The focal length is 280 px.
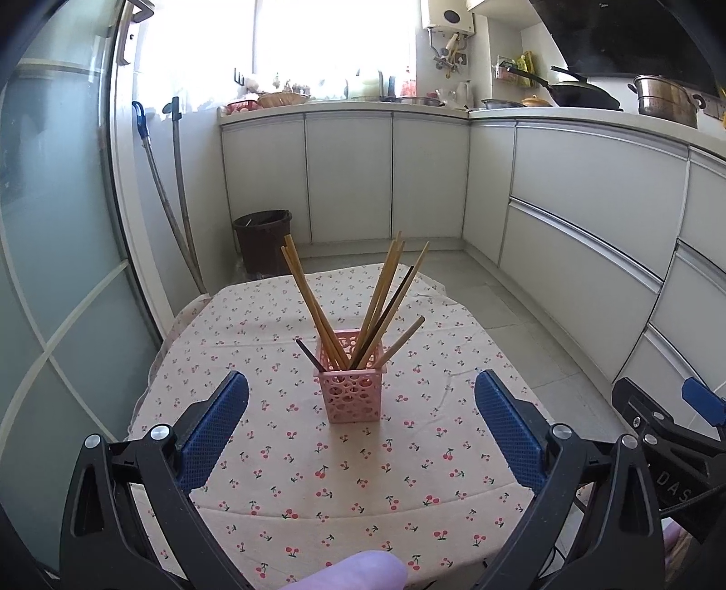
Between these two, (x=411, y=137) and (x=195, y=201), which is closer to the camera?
(x=195, y=201)

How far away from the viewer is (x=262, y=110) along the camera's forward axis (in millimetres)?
992

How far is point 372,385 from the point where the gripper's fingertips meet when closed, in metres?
0.178

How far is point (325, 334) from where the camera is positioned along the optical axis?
33.4cm

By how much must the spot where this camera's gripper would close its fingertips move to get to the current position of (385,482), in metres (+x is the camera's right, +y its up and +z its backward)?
(0.025, -0.174, -0.132)

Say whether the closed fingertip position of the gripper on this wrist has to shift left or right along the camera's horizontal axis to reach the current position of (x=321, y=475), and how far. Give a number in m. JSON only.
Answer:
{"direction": "left", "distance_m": 0.047}

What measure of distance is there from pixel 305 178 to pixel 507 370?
115.7cm

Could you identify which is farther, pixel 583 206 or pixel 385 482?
pixel 583 206

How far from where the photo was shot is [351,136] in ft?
3.697

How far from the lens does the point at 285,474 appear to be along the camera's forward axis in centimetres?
26.8

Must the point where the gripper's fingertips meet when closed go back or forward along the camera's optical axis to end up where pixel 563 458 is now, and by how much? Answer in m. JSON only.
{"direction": "back", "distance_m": 0.079}

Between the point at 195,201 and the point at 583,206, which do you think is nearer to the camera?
the point at 583,206

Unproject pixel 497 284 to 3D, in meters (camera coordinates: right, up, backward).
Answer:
(0.621, 0.055, -1.184)

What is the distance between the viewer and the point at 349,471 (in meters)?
0.276

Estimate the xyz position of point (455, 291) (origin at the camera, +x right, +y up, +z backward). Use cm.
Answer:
(39.2, 2.2, -114.1)

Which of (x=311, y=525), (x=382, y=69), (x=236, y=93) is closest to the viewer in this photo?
(x=311, y=525)

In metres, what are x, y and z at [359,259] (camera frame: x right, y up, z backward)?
(-0.020, 0.183, -1.397)

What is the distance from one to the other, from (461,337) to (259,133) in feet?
3.901

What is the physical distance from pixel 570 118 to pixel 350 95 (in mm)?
1302

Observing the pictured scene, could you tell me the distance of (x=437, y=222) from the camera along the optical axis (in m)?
1.407

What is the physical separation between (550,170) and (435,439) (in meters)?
0.887

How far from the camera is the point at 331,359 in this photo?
0.333 m

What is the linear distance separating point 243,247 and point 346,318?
2.509 ft

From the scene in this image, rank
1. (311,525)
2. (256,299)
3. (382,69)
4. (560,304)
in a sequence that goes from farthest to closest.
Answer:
(382,69) → (560,304) → (256,299) → (311,525)

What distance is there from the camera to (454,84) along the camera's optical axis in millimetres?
1410

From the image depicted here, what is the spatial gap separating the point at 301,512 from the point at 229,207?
132.5 centimetres

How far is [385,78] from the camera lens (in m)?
1.317
